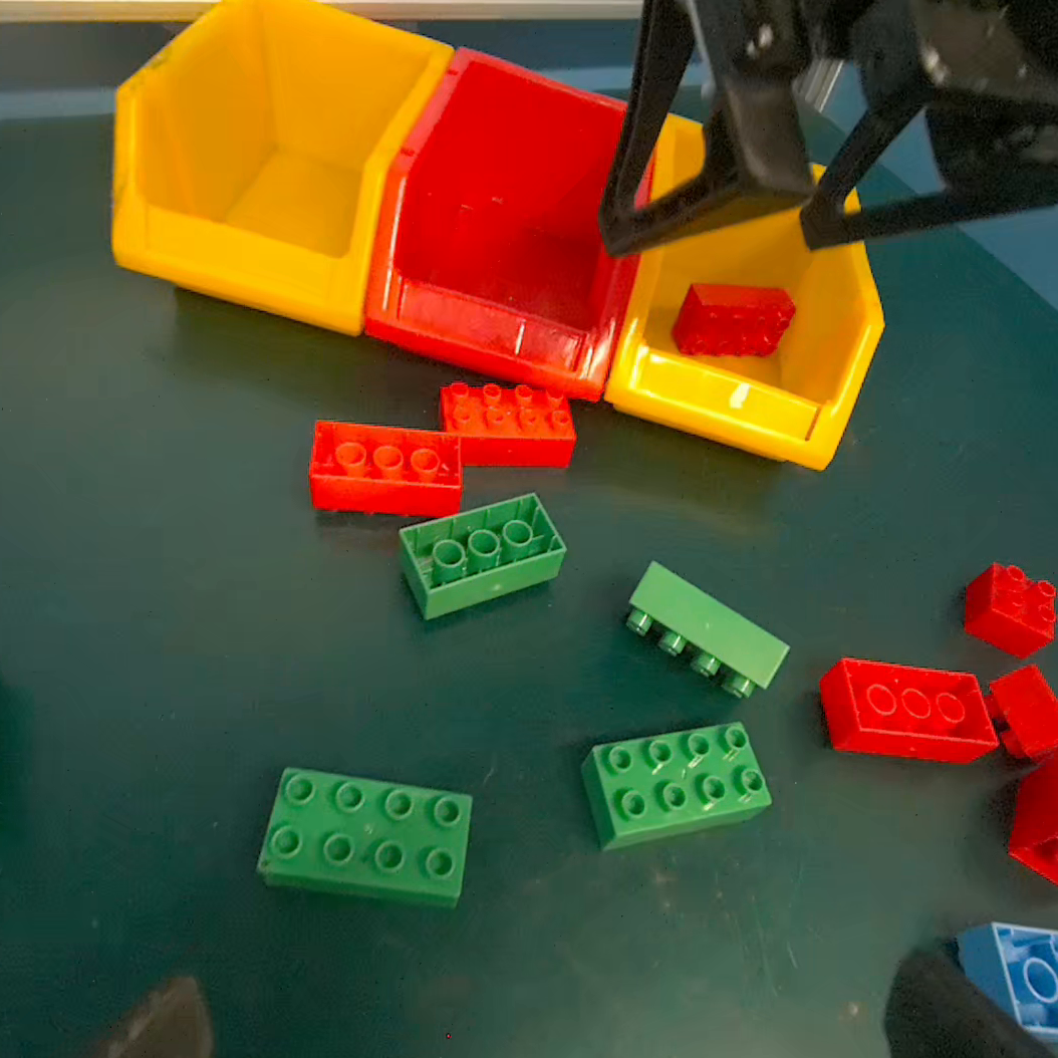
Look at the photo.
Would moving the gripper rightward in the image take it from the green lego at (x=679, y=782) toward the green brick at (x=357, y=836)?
no
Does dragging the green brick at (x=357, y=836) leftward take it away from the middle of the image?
yes
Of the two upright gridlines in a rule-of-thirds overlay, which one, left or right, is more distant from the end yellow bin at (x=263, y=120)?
right
